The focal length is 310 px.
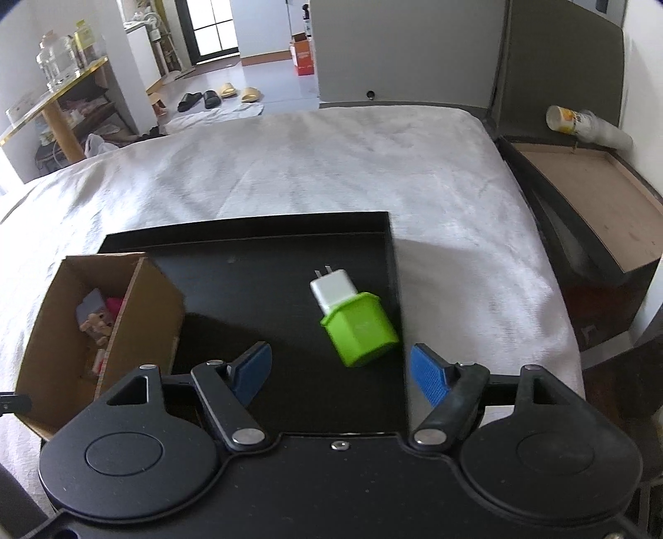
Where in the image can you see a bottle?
(589, 125)

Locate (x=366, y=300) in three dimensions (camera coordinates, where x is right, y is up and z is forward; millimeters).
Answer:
(23, -23, 264)

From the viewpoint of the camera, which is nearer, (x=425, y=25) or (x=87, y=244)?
(x=87, y=244)

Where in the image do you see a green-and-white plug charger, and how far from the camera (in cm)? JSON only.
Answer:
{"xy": [352, 315], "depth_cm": 25.7}

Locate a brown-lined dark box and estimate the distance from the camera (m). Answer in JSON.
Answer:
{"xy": [593, 187], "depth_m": 0.435}

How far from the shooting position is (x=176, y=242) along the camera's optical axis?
378 millimetres

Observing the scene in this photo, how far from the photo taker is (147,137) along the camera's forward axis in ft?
4.76

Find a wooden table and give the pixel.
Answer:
(54,112)

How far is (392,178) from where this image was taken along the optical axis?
0.43 meters

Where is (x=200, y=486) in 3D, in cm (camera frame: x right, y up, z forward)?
(-2.4, -3.7, 4.0)

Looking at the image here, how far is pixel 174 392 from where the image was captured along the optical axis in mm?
79

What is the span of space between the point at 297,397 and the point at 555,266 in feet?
1.28

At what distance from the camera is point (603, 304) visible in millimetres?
413

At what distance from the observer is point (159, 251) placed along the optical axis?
37.6cm

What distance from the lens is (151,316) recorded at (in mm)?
243

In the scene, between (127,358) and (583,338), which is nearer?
(127,358)

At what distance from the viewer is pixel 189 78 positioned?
216.7cm

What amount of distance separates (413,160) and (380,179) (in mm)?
71

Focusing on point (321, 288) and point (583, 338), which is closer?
point (321, 288)

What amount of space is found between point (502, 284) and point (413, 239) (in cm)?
11.8

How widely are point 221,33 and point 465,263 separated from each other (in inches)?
129.71
